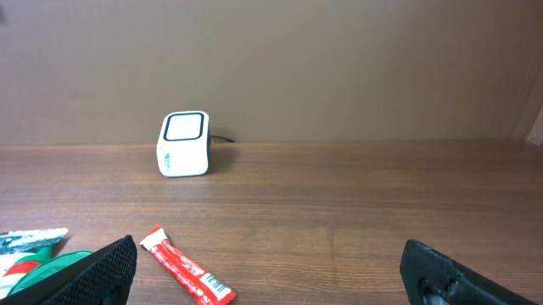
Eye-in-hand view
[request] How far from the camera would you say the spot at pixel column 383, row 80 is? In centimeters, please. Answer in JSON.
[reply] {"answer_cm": 56.8}
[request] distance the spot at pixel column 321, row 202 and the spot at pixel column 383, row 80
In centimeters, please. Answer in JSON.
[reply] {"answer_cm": 31.0}
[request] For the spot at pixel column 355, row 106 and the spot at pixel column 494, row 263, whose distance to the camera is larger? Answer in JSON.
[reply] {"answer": "spot at pixel column 355, row 106"}
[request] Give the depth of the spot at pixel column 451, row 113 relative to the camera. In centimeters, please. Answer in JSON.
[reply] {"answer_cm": 59.4}
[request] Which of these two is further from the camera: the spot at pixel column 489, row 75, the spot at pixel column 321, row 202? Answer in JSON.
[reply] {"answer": "spot at pixel column 489, row 75"}
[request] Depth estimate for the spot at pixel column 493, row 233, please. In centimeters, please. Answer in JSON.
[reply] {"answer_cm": 35.4}
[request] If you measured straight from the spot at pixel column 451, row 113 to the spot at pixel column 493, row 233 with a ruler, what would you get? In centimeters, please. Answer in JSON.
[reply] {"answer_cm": 32.4}
